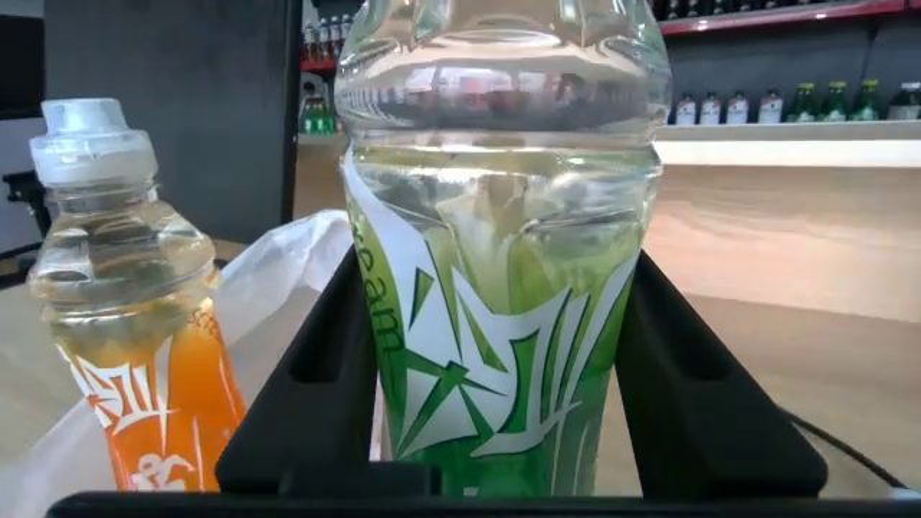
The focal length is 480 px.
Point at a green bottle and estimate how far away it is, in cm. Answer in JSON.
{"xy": [497, 288], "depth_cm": 7.8}
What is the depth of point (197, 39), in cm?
44.5
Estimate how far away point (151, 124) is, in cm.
49.8
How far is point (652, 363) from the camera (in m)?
0.085
